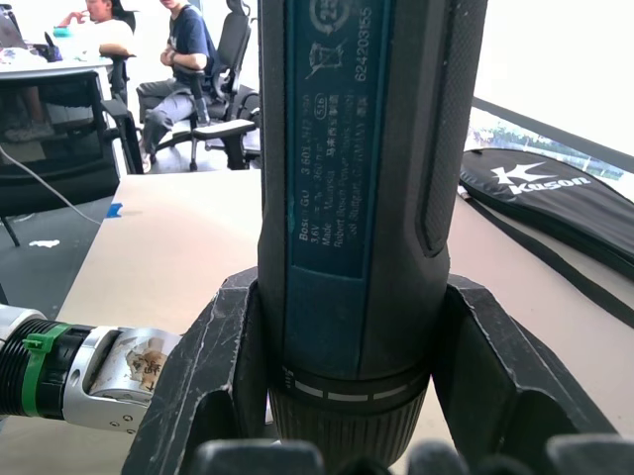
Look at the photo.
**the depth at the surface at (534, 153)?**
That's 29.8 inches.

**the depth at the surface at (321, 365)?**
That's 2.8 inches.

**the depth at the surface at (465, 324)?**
That's 2.8 inches.

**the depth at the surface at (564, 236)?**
That's 20.2 inches.

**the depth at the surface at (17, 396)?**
That's 8.5 inches.

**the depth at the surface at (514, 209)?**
That's 22.5 inches.

